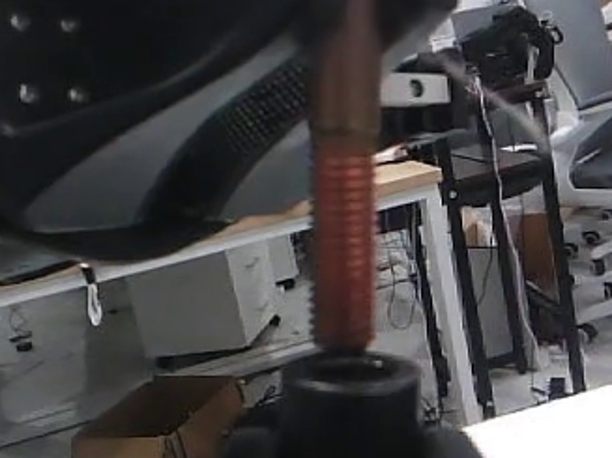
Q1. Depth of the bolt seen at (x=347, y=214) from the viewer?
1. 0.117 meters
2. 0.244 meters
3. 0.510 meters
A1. 1

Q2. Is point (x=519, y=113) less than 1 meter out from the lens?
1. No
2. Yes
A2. 1

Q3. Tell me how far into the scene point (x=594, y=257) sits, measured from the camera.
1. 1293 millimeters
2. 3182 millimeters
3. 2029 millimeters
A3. 2

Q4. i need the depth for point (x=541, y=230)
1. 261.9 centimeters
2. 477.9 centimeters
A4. 1

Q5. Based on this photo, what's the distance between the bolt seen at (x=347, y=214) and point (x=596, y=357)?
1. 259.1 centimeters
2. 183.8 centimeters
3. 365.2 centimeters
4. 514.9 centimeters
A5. 1

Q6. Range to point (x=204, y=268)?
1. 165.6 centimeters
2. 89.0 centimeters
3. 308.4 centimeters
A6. 3

